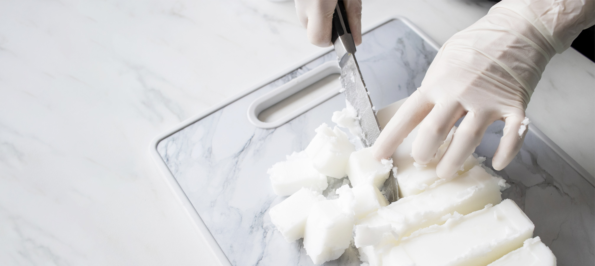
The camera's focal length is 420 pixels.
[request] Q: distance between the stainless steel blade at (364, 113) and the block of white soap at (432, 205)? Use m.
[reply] Approximately 0.093 m.
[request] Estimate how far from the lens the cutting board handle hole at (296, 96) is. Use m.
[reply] Approximately 0.433 m.
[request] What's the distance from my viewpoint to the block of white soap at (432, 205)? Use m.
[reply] Approximately 0.302 m.
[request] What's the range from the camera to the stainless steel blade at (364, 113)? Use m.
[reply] Approximately 0.348 m.
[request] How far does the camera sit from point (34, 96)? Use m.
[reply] Approximately 0.434 m.
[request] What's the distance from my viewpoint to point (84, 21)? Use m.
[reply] Approximately 0.494 m.
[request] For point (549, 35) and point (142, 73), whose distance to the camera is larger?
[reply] Point (142, 73).
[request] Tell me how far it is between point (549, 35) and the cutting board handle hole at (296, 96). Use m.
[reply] Approximately 0.228 m.
